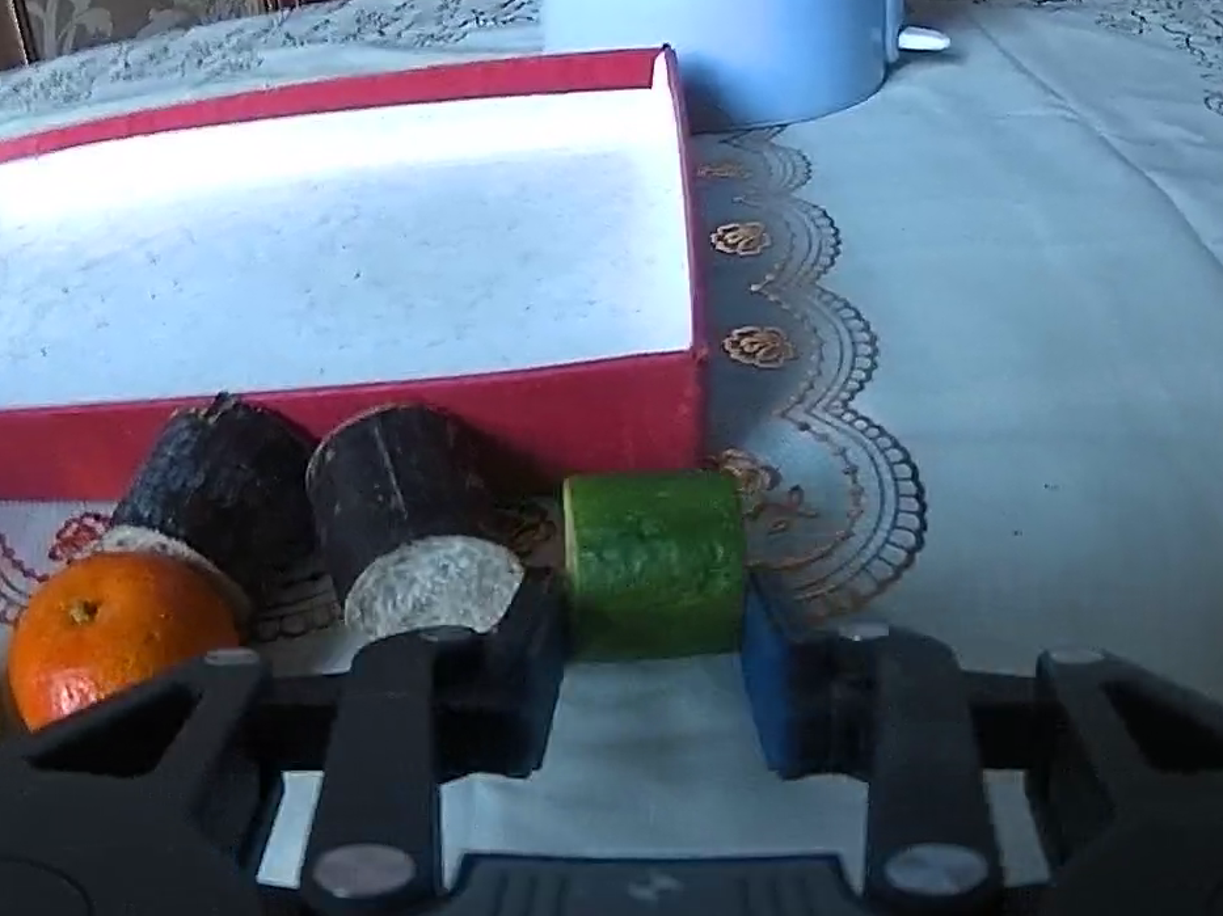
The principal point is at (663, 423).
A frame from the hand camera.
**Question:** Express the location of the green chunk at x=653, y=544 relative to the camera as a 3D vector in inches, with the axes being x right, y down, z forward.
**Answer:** (0.0, 1.1, 5.3)

